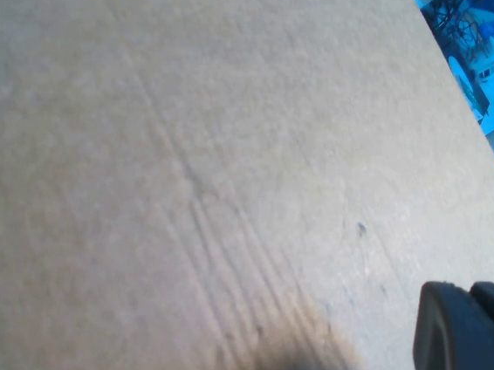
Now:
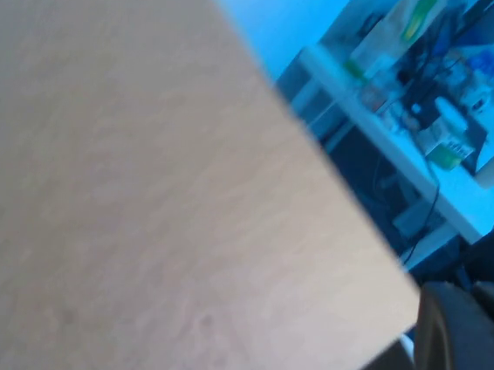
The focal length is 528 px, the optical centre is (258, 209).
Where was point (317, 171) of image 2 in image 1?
[444, 78]
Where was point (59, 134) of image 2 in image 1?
out of view
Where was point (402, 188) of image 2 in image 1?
hidden
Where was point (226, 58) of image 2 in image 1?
out of view
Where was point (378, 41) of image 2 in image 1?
out of view
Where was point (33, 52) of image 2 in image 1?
out of view
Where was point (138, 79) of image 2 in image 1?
out of view
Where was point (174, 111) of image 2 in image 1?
out of view
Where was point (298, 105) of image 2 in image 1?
hidden
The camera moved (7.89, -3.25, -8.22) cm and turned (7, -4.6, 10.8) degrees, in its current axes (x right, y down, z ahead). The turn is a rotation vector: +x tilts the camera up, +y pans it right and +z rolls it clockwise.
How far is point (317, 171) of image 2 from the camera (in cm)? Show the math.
Same point in image 1: (444, 78)
Lens distortion: small
With the camera's turn undone = (444, 78) rotated by (-7, 4.6, -10.8) degrees = (465, 105)
Shift in x = 465 - 317 = 148 px
Pixels from centre = 465 - 258 = 207 px
Depth = (focal length * move right - pixels from centre * move ahead) / shift = (528 * 7.89 - 207 * (-8.22)) / 148 = (4165.92 - (-1701.54)) / 148 = 5867.46 / 148 = 39.6 cm
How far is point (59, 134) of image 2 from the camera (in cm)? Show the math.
Same point in image 1: out of view, so can't triangulate
Estimated depth ≈ 27.4 cm
